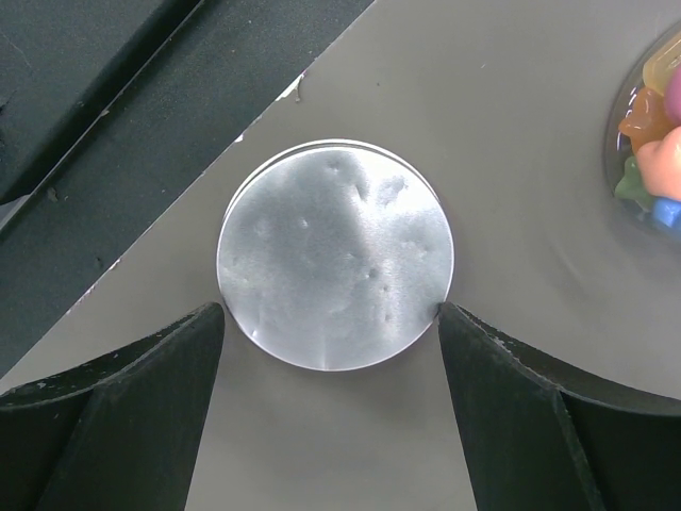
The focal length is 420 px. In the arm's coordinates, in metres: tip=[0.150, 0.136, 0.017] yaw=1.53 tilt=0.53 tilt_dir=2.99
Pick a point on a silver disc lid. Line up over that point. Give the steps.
Silver disc lid: pixel (336, 245)
Spot straight below the gripper: (329, 315)
Error right in the image ≈ 0.003 m
Error up in the image ≈ 0.026 m
Image right, in the arm's axes = (cos(yaw), sin(yaw)) = (cos(1.53), sin(1.53)) = (0.041, 0.999)
Image up, in the arm's axes = (-sin(yaw), cos(yaw)) = (-0.999, 0.041)
Move = error right × image right + error up × image up = 0.003 × (0.041, 0.999) + 0.026 × (-0.999, 0.041) = (-0.026, 0.004) m
New position = tip + move = (0.150, 0.136) + (-0.026, 0.004) = (0.124, 0.140) m
Distance to move = √((-0.026)² + 0.004²) = 0.026 m
Lined up already (within 0.02 m)? 0.026 ≥ 0.02, so no
